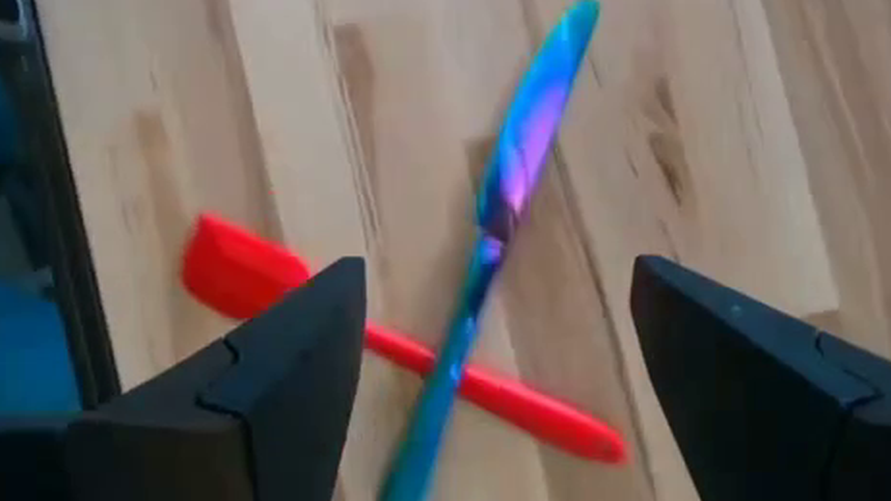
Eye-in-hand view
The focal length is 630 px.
After rotating the frame by 180°, which direction from the red spatula at pixel 236,272, right or left, would you look to find the blue-purple knife at pixel 519,172?
Answer: left
Turning the image 90 degrees clockwise, in which half would the red spatula at pixel 236,272 land, top or bottom?
Answer: top
Plotting raw top-origin pixel (x, y) centers on a standard y-up chart, which point sits nearer the chart's bottom, the red spatula at pixel 236,272 or the blue-purple knife at pixel 519,172?
Answer: the blue-purple knife
